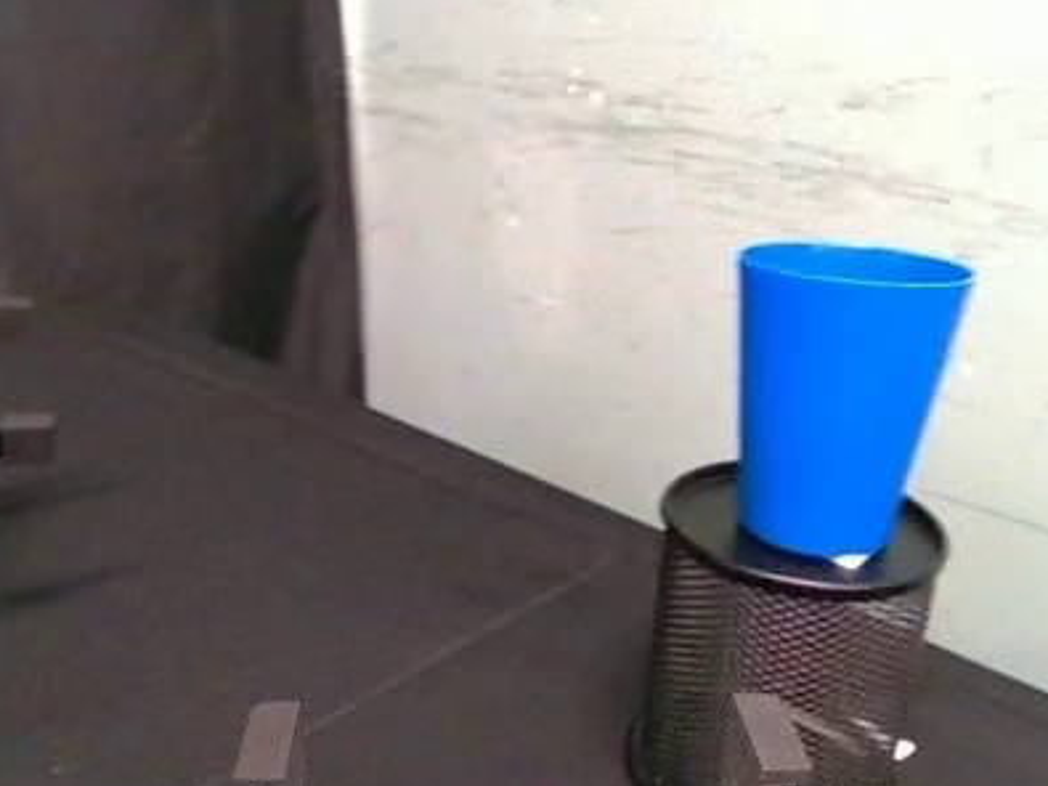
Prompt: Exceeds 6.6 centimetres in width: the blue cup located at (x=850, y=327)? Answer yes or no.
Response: no

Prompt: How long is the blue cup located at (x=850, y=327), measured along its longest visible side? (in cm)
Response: Roughly 9.6 centimetres.

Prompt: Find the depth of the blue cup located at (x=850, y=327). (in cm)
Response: It's 27.2 centimetres away.

